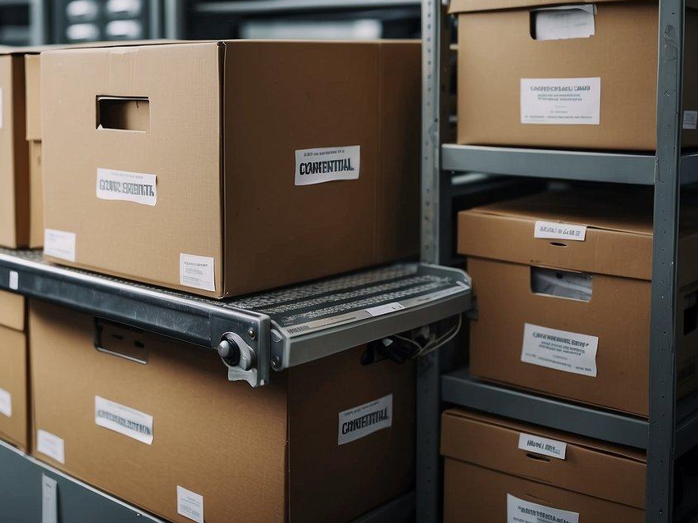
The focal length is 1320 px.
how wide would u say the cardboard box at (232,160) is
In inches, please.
13.2 inches
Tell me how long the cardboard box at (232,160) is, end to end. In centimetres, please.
49.3 centimetres
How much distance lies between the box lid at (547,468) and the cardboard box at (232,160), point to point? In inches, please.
23.9 inches
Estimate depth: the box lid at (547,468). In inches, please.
69.9 inches
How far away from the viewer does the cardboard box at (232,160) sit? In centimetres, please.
164.4 centimetres
